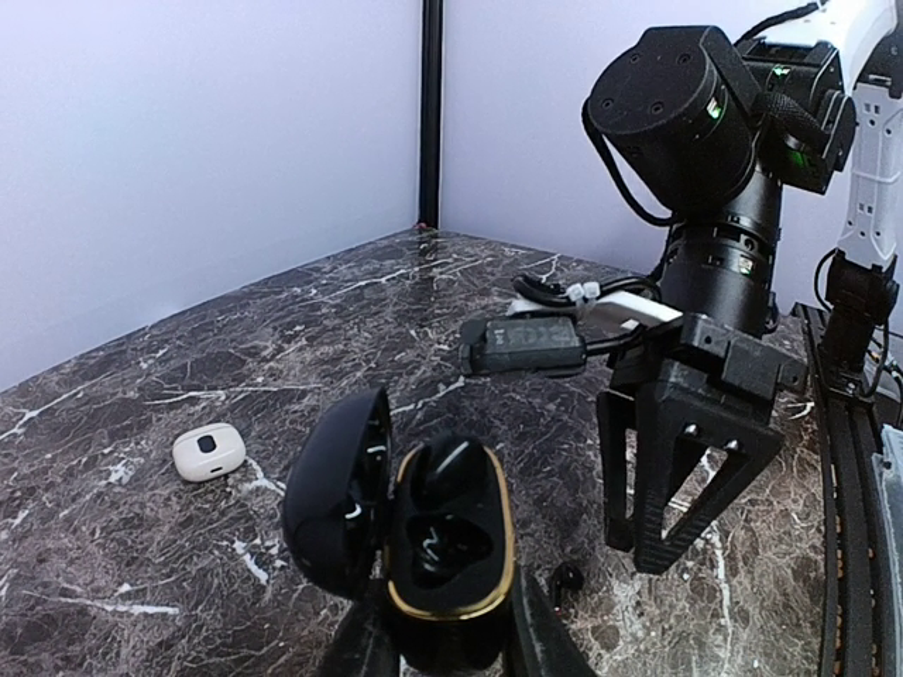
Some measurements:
**Question:** Could you say which is larger in real life, the black earbud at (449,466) or the small white case at (208,452)?
**Answer:** small white case

**Question:** In terms of the image's left and right, which way does the black earbud go to reach the small white case at (208,452)?
**Answer:** left

**Question:** If the robot picked up the small white case at (208,452) and set it down at the black earbud, would the object move farther from the camera or closer to the camera?
**Answer:** closer

